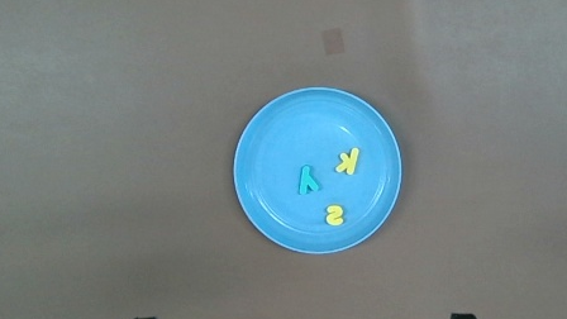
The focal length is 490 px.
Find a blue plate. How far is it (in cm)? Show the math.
Location: (315, 209)
Edges: (234, 170), (400, 170)
Size in pixels = 400 − 234 = 166 px
Actual size ≈ 19.7 cm
Distance = focal length × actual size ÷ size in pixels = 490 × 19.7 ÷ 166 = 58.2 cm
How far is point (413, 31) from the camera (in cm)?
59.7
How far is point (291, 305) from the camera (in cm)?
61.4
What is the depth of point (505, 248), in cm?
61.7
